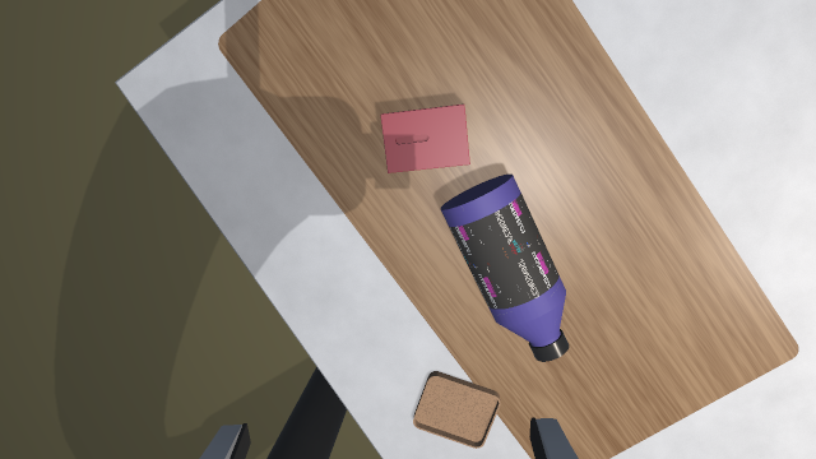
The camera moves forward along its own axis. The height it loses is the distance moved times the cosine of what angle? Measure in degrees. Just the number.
14
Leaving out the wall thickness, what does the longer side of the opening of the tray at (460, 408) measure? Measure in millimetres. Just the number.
66
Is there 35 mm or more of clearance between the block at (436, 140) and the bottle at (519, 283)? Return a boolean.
False
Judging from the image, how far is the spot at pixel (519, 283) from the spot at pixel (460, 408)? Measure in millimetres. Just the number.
162
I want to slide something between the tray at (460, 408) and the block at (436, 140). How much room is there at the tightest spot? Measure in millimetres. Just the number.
191
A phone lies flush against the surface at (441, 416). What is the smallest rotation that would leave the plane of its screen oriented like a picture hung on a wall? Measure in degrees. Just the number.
90
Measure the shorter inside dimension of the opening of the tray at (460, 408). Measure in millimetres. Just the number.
54
